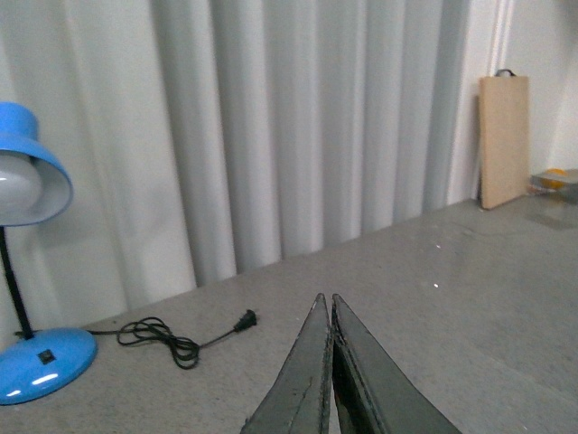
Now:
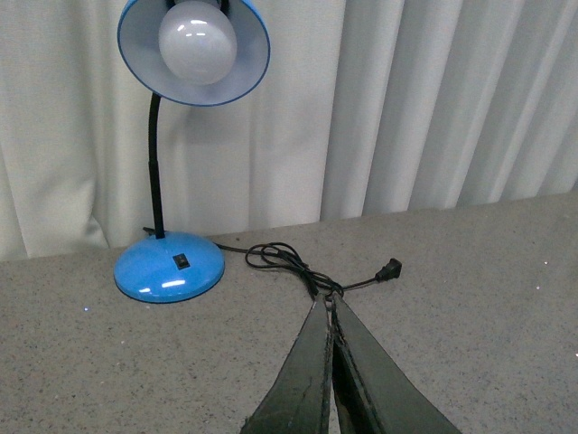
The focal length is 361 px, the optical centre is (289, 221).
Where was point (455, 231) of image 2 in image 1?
[316, 271]
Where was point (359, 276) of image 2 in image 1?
[222, 331]
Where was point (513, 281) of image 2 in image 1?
[355, 305]
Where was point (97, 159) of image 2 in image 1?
out of view
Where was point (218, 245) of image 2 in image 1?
[91, 332]
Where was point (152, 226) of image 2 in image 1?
[20, 329]
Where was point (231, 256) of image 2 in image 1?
[104, 339]
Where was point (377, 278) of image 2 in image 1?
[235, 330]
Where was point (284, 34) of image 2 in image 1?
[119, 143]
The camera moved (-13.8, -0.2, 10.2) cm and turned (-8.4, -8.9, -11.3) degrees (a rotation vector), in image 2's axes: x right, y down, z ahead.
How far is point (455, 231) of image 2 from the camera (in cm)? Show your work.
Same point in image 1: (316, 271)
Lens distortion: small
With the camera's turn undone = (316, 271) rotated by (8.4, 8.9, 11.3) degrees = (367, 228)
Parallax in x = 367 − 455 = -88 px
Pixels from centre = 367 − 289 = 78 px
Depth = (focal length × move right − pixels from centre × move ahead) / parallax = (361 × (-13.8) − 78 × 10.2) / (-88) = (-4981.8 − 795.6) / (-88) = -5777.4 / (-88) = 65.7 cm
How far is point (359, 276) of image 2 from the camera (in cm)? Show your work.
Same point in image 1: (222, 331)
Lens distortion: small
With the camera's turn undone = (222, 331) rotated by (8.4, 8.9, 11.3) degrees = (266, 265)
Parallax in x = 266 − 359 = -93 px
Pixels from centre = 266 − 289 = -23 px
Depth = (focal length × move right − pixels from centre × move ahead) / parallax = (361 × (-13.8) − (-23) × 10.2) / (-93) = (-4981.8 − (-234.6)) / (-93) = -4747.2 / (-93) = 51.0 cm
